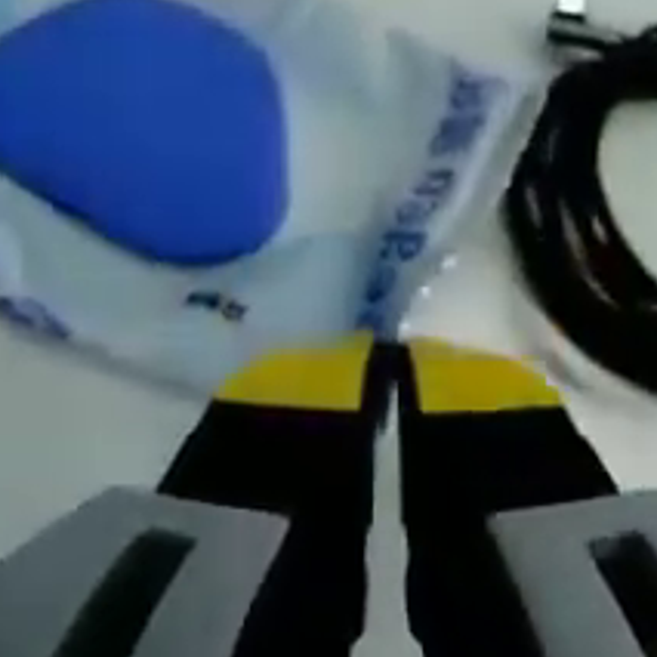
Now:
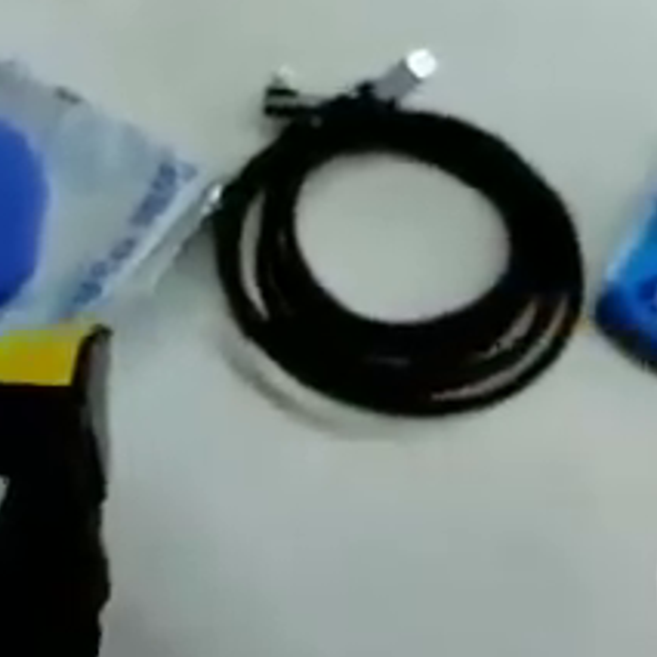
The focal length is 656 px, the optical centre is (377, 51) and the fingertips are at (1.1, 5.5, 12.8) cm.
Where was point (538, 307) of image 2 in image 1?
out of view
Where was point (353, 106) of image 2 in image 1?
[652, 49]
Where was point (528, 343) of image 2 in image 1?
out of view
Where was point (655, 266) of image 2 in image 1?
out of view
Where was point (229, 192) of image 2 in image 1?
[538, 126]
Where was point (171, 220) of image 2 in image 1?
[489, 150]
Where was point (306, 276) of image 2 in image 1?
[615, 237]
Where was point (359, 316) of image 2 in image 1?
out of view
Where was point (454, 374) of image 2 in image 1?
out of view
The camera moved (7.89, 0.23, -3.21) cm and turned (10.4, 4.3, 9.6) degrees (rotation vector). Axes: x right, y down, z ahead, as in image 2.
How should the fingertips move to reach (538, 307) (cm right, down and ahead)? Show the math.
In image 1: out of view, so can't triangulate
Estimated depth ≈ 17.1 cm
Right of the camera ≈ 4.5 cm
Down from the camera ≈ 7.2 cm
Offset = (right, down, depth) - fingertips = (4.5, 7.2, 17.1) - (1.1, 5.5, 12.8) = (3.4, 1.7, 4.3) cm
Is that point where the fingertips would close? no
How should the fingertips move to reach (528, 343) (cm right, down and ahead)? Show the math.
In image 1: out of view, so can't triangulate
Estimated depth ≈ 16.2 cm
Right of the camera ≈ 4.1 cm
Down from the camera ≈ 7.9 cm
Offset = (right, down, depth) - fingertips = (4.1, 7.9, 16.2) - (1.1, 5.5, 12.8) = (3.0, 2.4, 3.4) cm
Is that point where the fingertips would close? no
